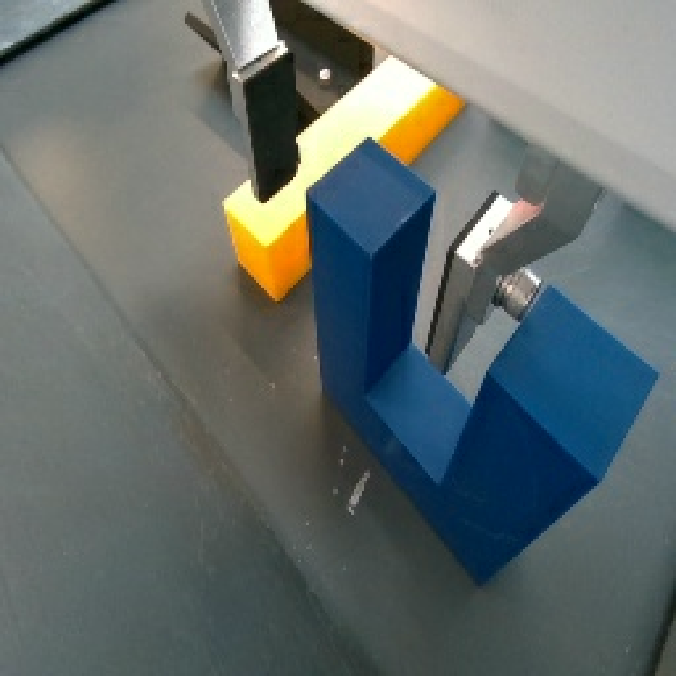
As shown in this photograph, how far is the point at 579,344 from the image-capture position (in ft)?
0.342

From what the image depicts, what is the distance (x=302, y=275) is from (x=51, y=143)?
0.227 m

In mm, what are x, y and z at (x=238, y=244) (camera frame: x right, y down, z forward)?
(-53, -40, 237)

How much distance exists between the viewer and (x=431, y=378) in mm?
175

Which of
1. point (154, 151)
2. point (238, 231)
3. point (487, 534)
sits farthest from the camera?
point (154, 151)

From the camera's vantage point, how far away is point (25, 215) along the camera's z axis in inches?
9.90

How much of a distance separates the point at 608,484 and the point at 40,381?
252 mm

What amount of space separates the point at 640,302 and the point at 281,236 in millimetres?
202

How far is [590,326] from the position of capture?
4.19 inches

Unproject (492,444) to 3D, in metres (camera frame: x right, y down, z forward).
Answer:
(0.046, 0.023, 0.116)

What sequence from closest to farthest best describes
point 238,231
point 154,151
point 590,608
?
1. point 590,608
2. point 238,231
3. point 154,151

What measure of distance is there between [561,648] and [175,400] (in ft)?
0.621

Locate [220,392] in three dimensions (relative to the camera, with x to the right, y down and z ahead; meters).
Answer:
(-0.058, 0.022, 0.218)

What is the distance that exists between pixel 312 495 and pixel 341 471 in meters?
0.016

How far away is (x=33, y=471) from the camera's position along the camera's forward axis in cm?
14.0

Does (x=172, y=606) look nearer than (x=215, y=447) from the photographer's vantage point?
Yes

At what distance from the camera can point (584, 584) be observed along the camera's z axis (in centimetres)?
17.2

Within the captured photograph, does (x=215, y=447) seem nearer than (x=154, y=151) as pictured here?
Yes

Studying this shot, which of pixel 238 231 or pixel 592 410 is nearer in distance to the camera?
pixel 592 410

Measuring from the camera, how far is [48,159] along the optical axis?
0.307 m

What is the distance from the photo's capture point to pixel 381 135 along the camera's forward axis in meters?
0.245

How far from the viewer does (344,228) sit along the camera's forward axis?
12.5 cm

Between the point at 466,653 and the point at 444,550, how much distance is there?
0.030m
